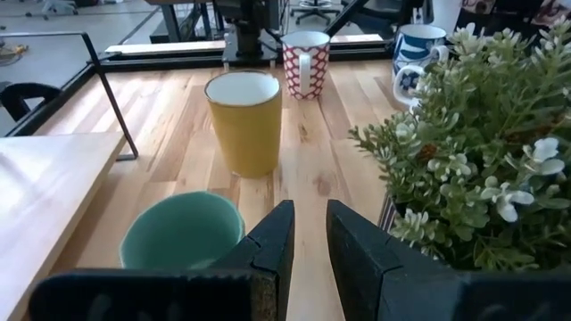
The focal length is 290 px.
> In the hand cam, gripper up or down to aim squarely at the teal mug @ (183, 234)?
Down.
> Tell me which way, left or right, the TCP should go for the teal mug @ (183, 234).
Left.
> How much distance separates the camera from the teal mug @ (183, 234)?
About 10.0 inches.
